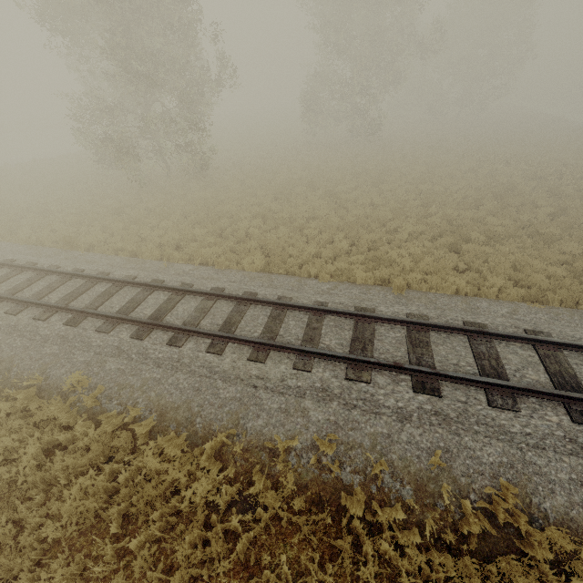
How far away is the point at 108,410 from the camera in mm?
6215

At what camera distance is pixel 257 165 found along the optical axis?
23141 millimetres

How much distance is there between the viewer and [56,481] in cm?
542

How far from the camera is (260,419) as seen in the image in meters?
5.77

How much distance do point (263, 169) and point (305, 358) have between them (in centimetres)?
1886

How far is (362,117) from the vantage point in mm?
26125

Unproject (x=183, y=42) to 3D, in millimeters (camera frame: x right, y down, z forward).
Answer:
(-5410, -12486, 14609)

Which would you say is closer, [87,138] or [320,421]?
[320,421]

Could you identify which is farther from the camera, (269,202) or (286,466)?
(269,202)

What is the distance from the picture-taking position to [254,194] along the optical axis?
17625mm

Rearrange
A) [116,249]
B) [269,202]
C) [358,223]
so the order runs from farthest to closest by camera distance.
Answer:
[269,202], [358,223], [116,249]

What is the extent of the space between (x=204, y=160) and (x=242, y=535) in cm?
1935

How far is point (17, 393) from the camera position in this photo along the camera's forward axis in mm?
6477

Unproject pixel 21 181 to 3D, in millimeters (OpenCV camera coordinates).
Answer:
(-19892, -8084, 21469)

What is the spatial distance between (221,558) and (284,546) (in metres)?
0.99

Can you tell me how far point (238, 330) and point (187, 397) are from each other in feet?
6.72

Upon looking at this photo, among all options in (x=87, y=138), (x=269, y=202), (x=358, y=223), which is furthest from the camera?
(x=87, y=138)

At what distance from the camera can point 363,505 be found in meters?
4.74

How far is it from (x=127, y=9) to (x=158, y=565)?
68.6 ft

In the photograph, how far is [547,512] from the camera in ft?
14.8

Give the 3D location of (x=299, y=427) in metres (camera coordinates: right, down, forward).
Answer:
(0.15, 2.62, 5.61)
